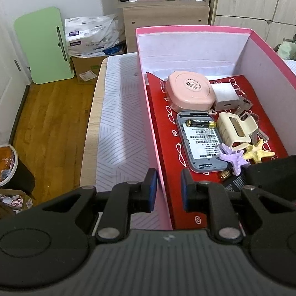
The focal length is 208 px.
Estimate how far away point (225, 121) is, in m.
0.284
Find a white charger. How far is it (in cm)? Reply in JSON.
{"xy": [225, 96], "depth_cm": 33.2}
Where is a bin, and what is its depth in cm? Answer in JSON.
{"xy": [6, 167], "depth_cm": 72.9}
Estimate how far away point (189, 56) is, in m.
0.348
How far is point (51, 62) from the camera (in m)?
1.288
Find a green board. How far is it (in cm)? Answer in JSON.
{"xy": [43, 43], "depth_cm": 117.2}
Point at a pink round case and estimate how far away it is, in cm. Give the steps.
Pixel: (189, 90)
Endpoints: (165, 92), (213, 90)
Span in the image = sqrt((213 - 165)^2 + (92 - 90)^2) = 48 px
True span: about 7.9 cm
Depth = focal length * true span / span in the image = 208 * 7.9 / 48 = 34.2 cm
